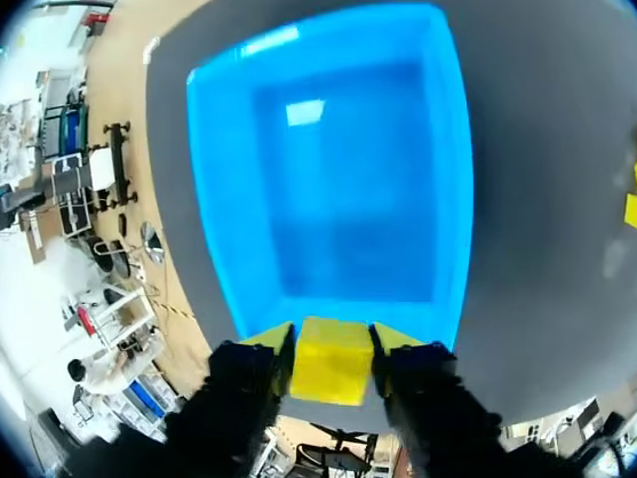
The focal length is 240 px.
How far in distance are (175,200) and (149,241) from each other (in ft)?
5.086

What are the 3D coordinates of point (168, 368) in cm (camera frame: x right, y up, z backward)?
(-187.8, -160.8, -224.2)

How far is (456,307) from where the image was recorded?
125 millimetres

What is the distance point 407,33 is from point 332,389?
185mm

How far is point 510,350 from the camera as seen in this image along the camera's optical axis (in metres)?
0.181

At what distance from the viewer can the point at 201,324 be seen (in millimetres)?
328

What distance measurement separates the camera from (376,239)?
0.635 ft

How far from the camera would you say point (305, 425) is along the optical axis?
53.69 inches

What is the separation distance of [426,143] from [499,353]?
0.766 ft

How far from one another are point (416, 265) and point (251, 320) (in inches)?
5.81

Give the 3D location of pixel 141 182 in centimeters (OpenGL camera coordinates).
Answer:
(-125.6, 38.7, -132.7)

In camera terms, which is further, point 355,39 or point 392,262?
point 392,262

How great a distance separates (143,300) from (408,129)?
7.982ft

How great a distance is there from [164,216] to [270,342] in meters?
0.276

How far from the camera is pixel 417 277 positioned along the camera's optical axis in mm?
192

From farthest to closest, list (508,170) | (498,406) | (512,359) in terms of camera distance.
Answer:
(498,406)
(512,359)
(508,170)

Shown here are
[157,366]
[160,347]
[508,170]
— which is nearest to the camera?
[508,170]

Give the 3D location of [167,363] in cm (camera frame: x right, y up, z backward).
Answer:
(-180.7, -147.0, -216.5)

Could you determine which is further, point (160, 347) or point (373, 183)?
point (160, 347)

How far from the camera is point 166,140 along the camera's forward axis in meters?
0.237

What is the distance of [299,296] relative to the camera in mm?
240

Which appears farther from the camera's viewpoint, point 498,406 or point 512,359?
point 498,406

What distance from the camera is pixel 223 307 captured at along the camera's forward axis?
290 mm
